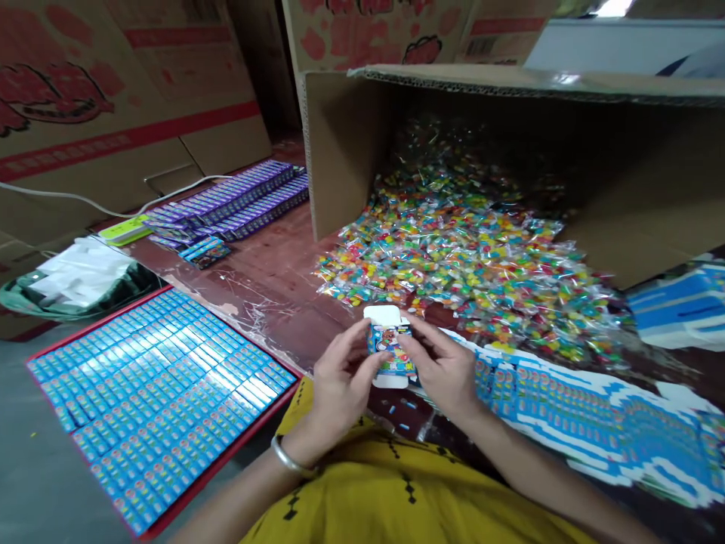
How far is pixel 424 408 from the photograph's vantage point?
337mm

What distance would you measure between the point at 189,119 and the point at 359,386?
2.841 feet

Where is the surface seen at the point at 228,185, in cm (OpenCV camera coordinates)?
(-32.4, -27.8, 54.8)

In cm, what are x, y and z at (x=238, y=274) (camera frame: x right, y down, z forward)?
(-26.0, 0.7, 47.9)

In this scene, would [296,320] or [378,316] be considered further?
[296,320]

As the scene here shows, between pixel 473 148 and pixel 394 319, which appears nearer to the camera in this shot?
pixel 394 319

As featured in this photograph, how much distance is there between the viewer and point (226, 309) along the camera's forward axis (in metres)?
0.422

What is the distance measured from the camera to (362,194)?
0.508 metres

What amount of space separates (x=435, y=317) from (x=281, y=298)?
28.9cm

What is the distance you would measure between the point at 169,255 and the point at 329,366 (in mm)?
529

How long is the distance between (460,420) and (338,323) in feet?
0.759

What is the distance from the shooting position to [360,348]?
30.9 centimetres

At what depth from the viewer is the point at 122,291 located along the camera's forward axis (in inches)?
31.63

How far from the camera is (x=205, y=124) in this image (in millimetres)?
620

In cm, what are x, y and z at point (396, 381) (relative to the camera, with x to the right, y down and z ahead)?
(4.1, 17.9, 29.9)

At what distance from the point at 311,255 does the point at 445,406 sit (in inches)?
16.06

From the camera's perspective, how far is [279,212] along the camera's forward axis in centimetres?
60.1

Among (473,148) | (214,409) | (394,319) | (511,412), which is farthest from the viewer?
(473,148)

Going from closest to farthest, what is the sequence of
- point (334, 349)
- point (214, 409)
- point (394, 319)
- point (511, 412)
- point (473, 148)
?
1. point (334, 349)
2. point (394, 319)
3. point (511, 412)
4. point (214, 409)
5. point (473, 148)

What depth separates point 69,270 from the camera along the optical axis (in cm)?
81.5

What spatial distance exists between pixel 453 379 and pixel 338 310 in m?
0.230

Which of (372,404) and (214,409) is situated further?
(214,409)

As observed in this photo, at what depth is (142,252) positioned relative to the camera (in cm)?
52.6
